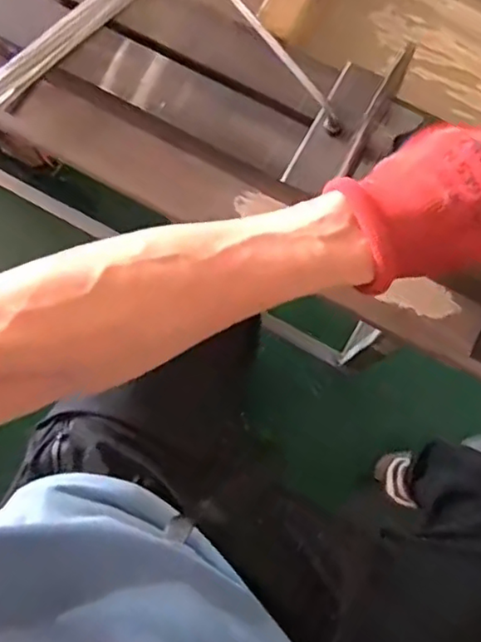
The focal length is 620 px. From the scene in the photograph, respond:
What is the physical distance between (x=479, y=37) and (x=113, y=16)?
0.296 metres

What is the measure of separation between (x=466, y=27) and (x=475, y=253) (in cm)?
24.7

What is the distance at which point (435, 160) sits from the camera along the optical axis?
0.342 meters

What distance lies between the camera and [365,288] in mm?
358

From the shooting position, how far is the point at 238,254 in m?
0.331

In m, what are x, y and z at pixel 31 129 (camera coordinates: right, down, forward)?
(-0.170, -0.159, 0.500)

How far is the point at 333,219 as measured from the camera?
0.345 metres

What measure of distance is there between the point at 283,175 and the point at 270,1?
0.141m

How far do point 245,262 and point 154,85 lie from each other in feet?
0.651

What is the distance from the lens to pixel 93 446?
0.564 meters

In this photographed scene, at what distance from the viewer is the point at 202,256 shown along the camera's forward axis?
331 millimetres

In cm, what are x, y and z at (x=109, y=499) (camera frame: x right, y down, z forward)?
(-10.2, 13.5, 51.5)

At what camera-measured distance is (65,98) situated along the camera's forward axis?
0.497 m

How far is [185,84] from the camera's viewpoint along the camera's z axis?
444mm

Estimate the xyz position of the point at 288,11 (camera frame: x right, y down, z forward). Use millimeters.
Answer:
(37, -237, 447)

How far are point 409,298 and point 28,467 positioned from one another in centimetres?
35.7

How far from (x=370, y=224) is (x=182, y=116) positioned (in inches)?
7.10

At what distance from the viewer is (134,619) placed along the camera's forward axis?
1.131ft
